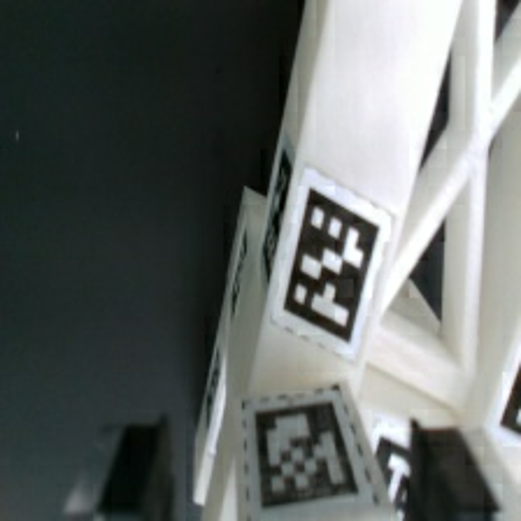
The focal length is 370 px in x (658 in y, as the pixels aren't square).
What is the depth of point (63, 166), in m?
0.18
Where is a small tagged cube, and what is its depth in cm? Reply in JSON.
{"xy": [305, 454], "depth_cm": 8.5}
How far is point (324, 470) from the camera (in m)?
0.08
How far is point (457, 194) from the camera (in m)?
0.11
